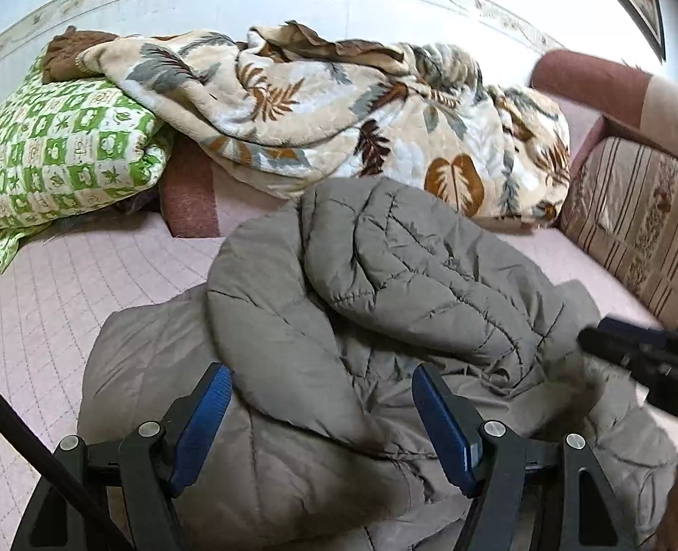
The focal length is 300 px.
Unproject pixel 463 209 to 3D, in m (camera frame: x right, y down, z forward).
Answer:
(0.208, -0.111, 0.469)

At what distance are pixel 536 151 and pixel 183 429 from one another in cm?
74.0

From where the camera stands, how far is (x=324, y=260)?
192 millimetres

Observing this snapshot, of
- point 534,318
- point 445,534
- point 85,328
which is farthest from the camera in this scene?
point 85,328

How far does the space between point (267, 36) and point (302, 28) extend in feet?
0.25

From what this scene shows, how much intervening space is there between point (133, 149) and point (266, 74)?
0.24 m

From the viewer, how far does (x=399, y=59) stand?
0.46 metres

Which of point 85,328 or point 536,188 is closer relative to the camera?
point 85,328

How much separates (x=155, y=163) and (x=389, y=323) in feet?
1.18

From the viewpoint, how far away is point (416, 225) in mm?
215

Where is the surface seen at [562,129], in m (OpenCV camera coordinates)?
(0.550, -0.360, 0.527)

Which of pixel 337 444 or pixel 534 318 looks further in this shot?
pixel 534 318

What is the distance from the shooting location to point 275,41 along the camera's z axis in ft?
1.46

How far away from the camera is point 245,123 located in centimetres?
35.1

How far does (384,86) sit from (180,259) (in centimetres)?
41.2

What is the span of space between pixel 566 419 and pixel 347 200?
22.6 centimetres

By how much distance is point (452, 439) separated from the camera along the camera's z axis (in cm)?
7.2

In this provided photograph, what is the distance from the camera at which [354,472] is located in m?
0.12

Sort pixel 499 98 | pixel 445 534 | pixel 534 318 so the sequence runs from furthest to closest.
pixel 499 98 → pixel 534 318 → pixel 445 534

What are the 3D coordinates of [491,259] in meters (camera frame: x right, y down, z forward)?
(0.120, -0.013, 0.219)

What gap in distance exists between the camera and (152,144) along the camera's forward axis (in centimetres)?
33.2

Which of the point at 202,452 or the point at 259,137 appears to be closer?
the point at 202,452

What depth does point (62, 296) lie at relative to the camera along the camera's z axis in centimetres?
25.4
